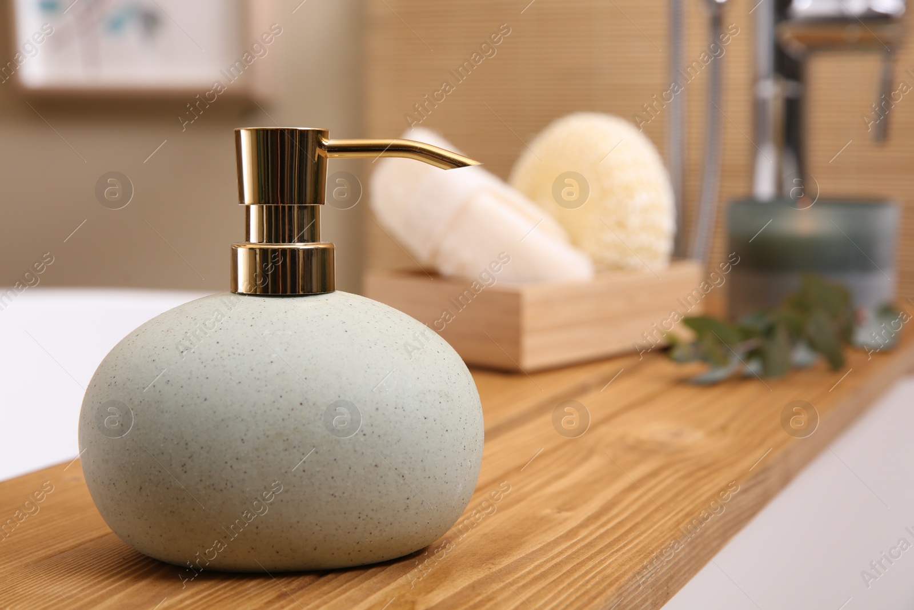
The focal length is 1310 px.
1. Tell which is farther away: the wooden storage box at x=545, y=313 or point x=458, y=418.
My answer is the wooden storage box at x=545, y=313.
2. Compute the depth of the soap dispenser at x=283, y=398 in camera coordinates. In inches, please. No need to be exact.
Maybe 16 inches.
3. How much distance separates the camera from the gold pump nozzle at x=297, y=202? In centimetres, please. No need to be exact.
42 centimetres or so.
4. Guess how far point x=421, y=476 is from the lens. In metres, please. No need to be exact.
It's roughly 0.41 metres from the lens.
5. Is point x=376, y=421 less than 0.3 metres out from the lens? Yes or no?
No.
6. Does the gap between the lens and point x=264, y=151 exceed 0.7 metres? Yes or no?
No.
